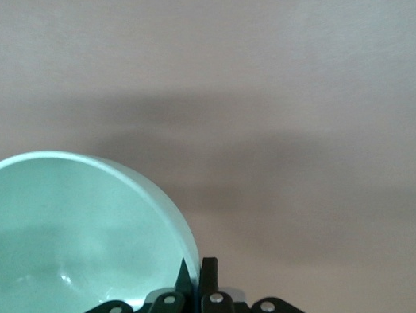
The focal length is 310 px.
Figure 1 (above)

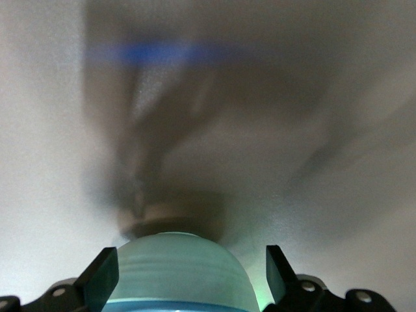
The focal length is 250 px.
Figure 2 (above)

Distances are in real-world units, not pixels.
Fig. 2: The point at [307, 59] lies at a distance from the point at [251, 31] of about 2.5 cm.
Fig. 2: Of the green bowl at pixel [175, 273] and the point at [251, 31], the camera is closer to the point at [251, 31].
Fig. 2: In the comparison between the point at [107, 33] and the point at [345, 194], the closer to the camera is the point at [107, 33].
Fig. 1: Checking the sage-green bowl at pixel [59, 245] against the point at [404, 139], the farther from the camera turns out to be the point at [404, 139].
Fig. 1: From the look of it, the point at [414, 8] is 24.0 cm from the camera.
